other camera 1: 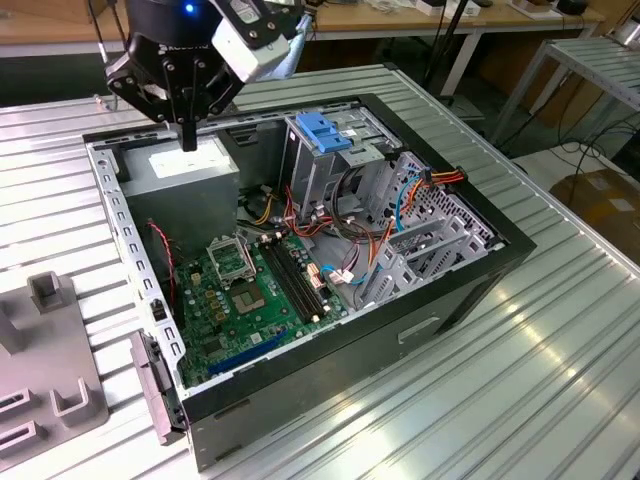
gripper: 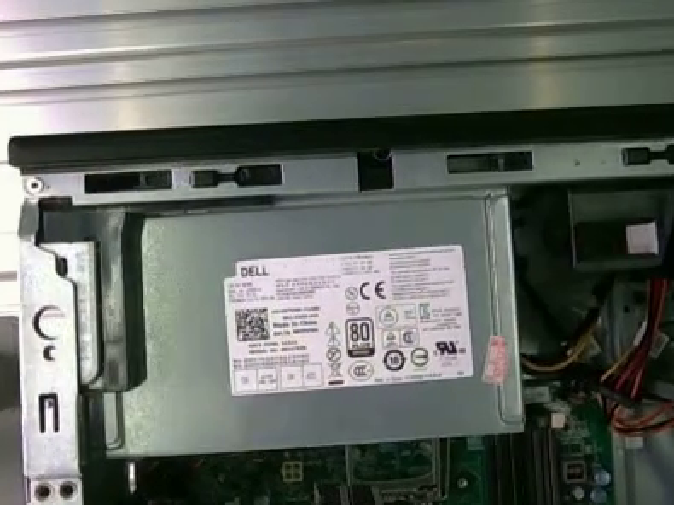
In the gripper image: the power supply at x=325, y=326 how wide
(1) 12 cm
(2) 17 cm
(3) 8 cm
(3) 8 cm
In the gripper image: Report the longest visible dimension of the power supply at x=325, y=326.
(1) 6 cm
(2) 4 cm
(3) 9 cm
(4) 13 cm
(4) 13 cm
